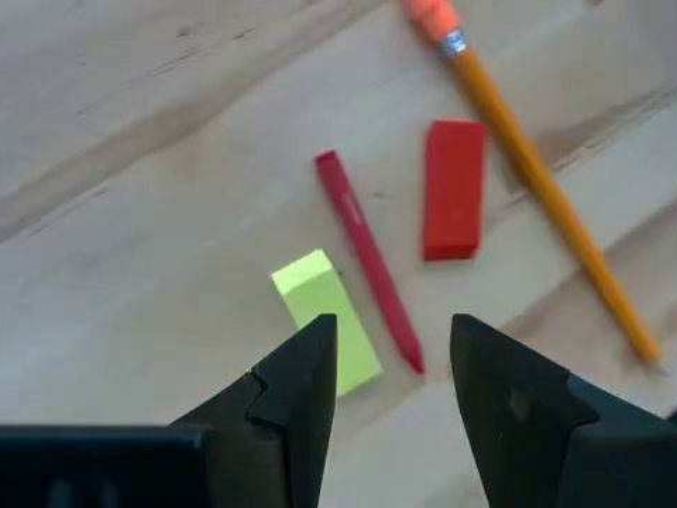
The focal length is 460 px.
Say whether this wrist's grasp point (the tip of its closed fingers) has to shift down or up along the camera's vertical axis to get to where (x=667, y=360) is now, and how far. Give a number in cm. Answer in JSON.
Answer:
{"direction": "down", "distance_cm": 3.0}

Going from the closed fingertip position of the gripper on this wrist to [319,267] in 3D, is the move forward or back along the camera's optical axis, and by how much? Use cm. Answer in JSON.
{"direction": "forward", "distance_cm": 4.9}

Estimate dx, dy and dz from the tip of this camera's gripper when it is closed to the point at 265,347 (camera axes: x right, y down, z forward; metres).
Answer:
(-0.041, 0.013, 0.053)

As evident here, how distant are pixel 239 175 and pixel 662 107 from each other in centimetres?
17.7

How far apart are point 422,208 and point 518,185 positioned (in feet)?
0.135

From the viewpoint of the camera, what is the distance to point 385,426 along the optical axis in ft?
0.580

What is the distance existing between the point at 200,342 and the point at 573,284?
150 millimetres

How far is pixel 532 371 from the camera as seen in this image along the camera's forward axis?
74 millimetres

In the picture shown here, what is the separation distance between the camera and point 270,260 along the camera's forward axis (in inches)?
6.19

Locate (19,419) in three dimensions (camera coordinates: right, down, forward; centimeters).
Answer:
(-10.1, 5.2, 14.7)

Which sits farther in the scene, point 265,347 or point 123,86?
point 265,347

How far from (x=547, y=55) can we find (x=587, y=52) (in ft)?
0.061

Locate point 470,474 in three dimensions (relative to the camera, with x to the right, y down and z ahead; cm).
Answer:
(5.6, 9.4, 19.0)

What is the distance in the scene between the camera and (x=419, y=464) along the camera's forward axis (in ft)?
0.601

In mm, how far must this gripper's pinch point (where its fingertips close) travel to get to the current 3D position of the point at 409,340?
63

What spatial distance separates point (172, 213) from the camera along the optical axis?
0.148m

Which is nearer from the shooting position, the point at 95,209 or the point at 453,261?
the point at 95,209

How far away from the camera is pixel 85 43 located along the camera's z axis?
13.6cm

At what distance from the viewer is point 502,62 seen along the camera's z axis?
0.546 feet

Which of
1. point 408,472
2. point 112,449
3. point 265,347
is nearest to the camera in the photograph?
point 112,449

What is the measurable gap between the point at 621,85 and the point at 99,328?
0.214 meters

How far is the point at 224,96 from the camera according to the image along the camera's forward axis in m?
0.146

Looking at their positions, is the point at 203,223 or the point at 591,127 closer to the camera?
the point at 203,223

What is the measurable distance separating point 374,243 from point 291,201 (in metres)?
0.032

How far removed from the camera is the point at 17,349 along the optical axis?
14.4 cm

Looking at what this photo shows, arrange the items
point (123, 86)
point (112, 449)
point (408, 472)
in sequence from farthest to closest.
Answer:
1. point (408, 472)
2. point (123, 86)
3. point (112, 449)

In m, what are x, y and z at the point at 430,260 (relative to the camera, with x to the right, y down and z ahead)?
(0.035, 0.002, 0.171)
